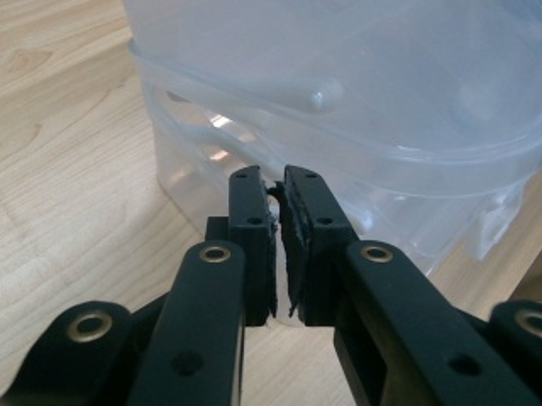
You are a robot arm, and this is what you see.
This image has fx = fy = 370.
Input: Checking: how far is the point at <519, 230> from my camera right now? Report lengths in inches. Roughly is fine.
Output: Around 14 in
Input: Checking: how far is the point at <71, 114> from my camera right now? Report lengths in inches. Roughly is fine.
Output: Around 11 in
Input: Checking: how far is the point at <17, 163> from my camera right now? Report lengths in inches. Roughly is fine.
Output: Around 10 in
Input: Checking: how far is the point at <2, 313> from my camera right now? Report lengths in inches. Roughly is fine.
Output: Around 9 in
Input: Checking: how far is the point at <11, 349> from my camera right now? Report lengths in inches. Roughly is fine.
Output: Around 9 in
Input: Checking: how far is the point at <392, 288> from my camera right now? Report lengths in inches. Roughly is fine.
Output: Around 3 in
